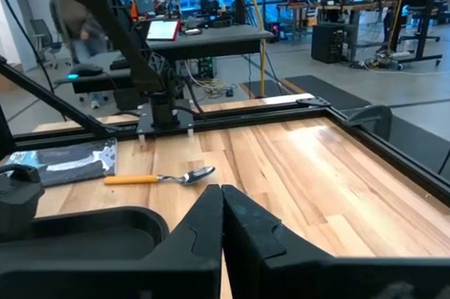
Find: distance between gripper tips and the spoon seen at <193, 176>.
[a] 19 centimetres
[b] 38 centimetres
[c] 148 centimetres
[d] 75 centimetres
[b] 38 centimetres
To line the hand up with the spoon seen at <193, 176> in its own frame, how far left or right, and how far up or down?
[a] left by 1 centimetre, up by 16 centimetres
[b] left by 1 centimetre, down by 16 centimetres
[b] left by 1 centimetre, down by 16 centimetres
